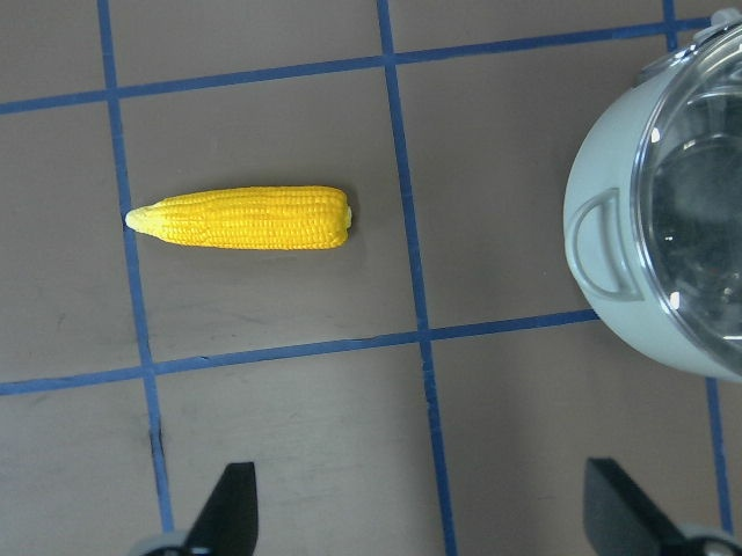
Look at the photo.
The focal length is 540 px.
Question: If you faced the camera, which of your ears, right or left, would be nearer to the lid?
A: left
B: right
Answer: A: left

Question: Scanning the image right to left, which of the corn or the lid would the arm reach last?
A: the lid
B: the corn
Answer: B: the corn

